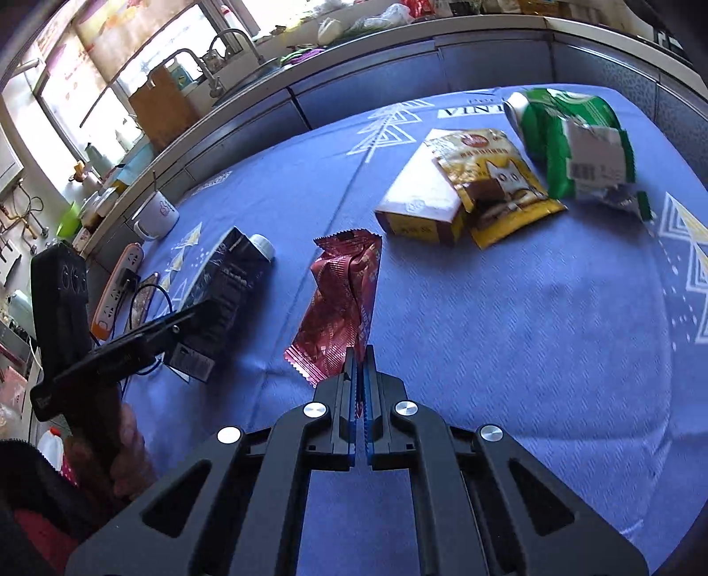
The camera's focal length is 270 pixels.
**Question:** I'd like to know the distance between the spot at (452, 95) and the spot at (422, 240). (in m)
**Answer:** 0.299 m.

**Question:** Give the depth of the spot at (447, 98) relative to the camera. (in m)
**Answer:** 0.312 m.

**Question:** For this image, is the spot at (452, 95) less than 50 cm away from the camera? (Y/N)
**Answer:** Y.

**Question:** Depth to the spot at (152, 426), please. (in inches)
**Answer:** 8.0 in.

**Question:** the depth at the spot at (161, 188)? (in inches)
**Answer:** 26.0 in.

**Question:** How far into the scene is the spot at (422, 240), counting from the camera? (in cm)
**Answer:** 18.3 cm.

